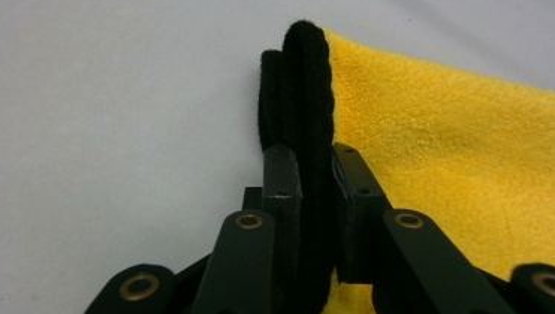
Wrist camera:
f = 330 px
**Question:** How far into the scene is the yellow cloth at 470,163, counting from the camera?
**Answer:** About 103 millimeters.

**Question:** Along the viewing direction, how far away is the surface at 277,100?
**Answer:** About 105 millimeters.

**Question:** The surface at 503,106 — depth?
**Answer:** About 104 millimeters.

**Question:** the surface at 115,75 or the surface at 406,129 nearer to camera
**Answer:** The surface at 406,129.

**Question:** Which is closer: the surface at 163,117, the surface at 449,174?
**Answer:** The surface at 449,174.

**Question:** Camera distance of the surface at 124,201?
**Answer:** About 110 millimeters.

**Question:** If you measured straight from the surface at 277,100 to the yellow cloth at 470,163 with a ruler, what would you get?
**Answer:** About 65 millimeters.

